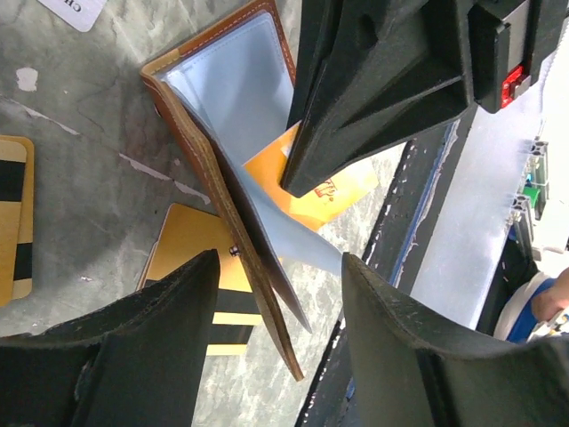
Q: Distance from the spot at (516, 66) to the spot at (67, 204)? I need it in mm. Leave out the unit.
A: 161
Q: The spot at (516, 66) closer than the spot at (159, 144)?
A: Yes.
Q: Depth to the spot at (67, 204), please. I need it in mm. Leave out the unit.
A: 139
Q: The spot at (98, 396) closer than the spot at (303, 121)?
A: Yes.
